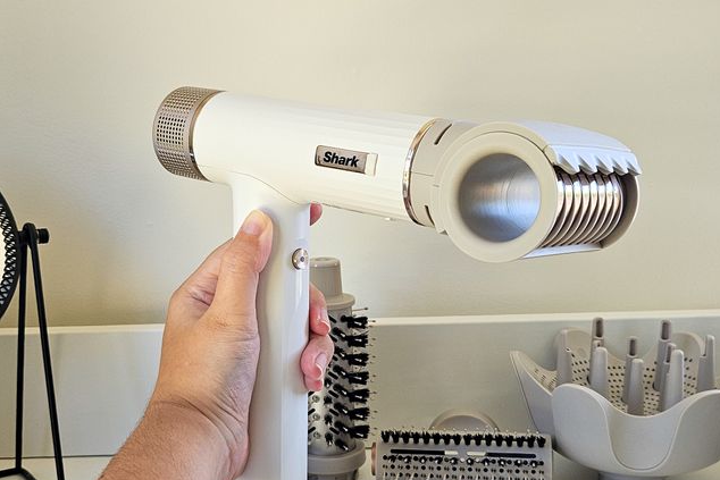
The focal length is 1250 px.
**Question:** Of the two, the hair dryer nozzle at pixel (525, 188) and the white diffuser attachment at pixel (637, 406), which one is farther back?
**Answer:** white diffuser attachment

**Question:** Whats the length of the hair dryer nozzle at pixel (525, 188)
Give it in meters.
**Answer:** 0.10

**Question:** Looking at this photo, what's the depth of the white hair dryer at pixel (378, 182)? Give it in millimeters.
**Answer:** 614

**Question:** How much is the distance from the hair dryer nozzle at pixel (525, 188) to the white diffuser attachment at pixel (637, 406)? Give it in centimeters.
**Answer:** 34

